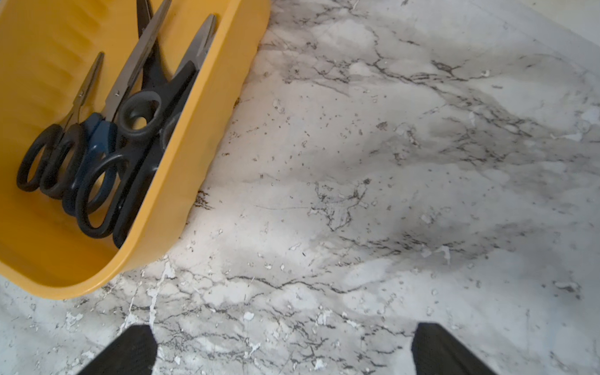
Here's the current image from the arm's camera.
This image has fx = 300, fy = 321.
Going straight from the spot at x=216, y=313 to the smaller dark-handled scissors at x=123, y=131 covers 5 inches.
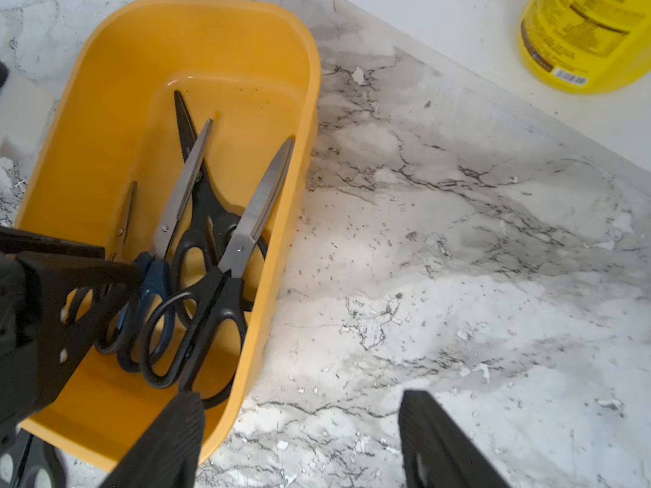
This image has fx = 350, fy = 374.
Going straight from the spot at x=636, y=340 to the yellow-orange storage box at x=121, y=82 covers 13 inches.
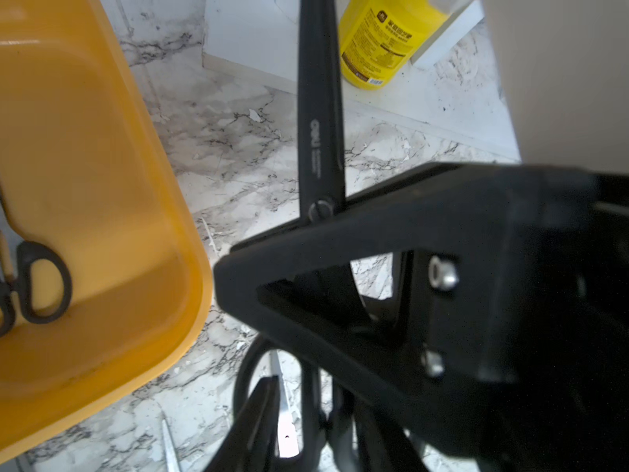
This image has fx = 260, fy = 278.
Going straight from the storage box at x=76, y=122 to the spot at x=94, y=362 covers 7 inches.
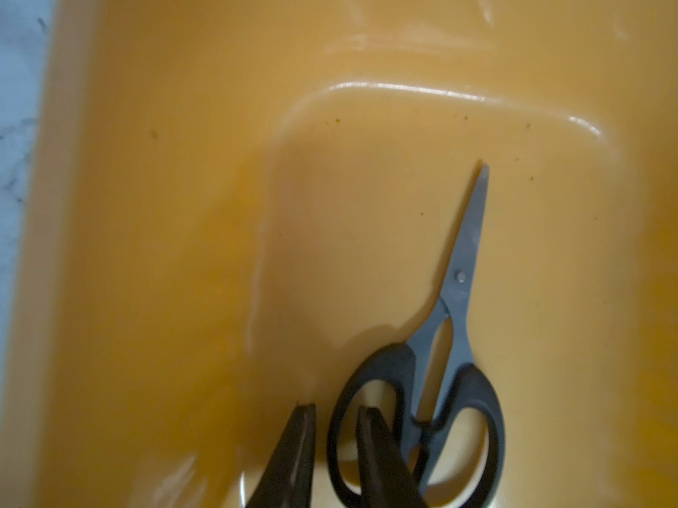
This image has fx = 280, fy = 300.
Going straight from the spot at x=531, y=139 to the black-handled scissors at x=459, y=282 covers 2 inches.
